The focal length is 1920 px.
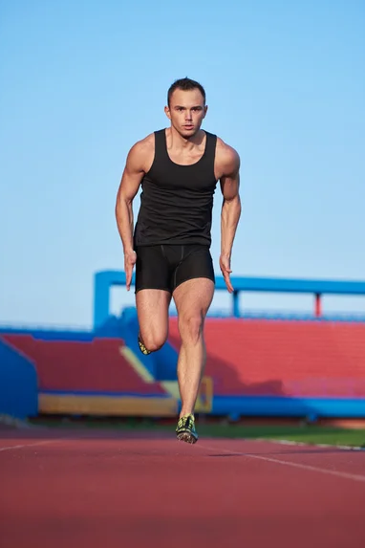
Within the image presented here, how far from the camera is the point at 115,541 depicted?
481cm

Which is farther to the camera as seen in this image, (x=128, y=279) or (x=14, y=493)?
(x=128, y=279)

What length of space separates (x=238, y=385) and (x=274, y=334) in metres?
10.9

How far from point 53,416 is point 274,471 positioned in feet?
148

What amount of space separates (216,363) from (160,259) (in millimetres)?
51037

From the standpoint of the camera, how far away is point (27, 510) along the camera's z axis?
594 cm

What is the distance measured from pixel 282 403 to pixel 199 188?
42.6 meters

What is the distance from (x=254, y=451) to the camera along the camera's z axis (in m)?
16.0

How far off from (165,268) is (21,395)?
3873cm

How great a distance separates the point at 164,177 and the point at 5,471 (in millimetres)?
4537

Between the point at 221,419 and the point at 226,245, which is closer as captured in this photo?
the point at 226,245

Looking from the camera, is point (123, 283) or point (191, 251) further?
point (123, 283)

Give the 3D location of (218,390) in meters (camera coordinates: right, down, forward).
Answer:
(1.06, 3.45, 56.69)

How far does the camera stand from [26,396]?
51.9m

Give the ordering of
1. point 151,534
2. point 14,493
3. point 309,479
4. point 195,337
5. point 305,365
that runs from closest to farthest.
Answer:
point 151,534, point 14,493, point 309,479, point 195,337, point 305,365

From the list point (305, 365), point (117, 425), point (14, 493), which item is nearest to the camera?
point (14, 493)

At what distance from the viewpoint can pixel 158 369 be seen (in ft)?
207

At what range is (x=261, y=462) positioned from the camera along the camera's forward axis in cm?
1126

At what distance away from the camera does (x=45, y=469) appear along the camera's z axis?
9.59m

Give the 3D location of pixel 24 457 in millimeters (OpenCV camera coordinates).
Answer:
(-973, 1129, 11799)

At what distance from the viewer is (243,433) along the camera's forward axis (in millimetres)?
37816

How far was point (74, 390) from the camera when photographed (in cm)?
5757

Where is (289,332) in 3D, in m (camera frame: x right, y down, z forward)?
(4.06, 2.20, 72.38)
